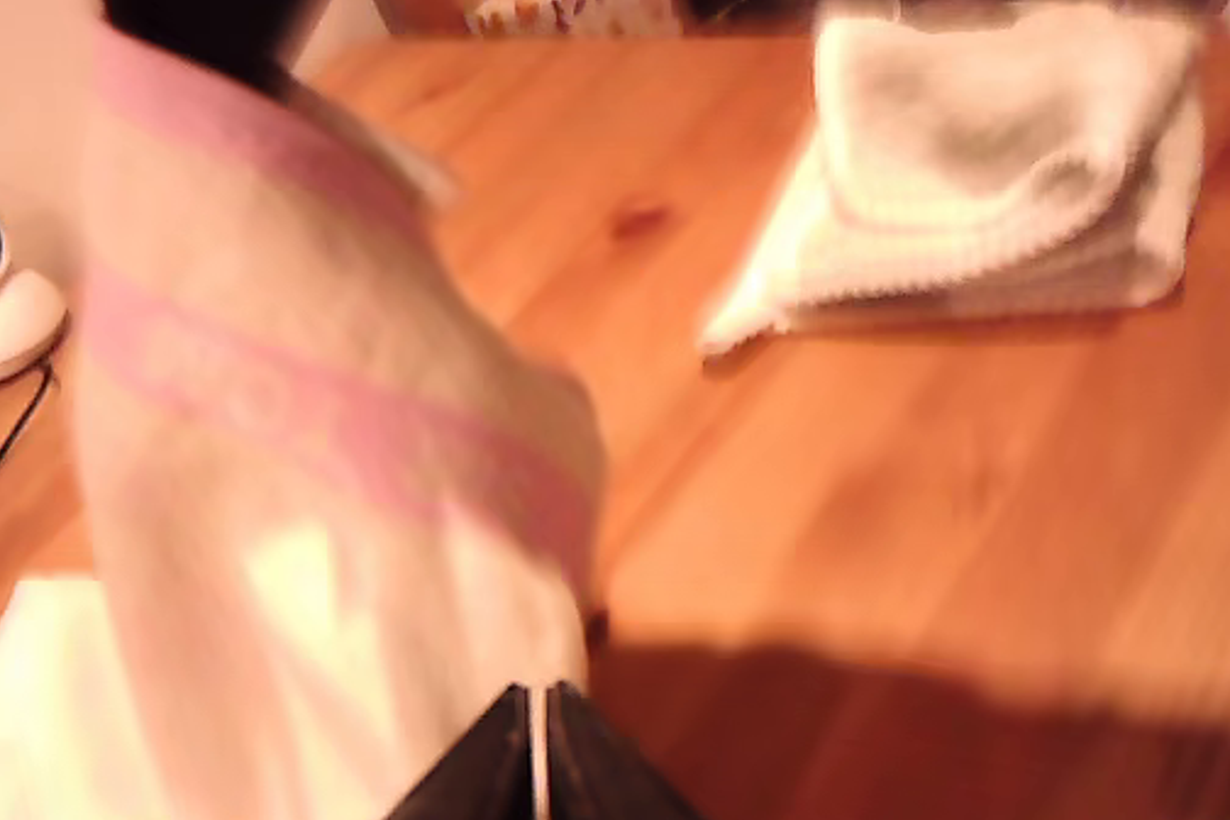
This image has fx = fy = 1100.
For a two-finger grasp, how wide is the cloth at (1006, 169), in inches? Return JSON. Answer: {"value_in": 5.8}
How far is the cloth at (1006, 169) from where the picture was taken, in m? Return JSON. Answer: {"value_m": 0.374}
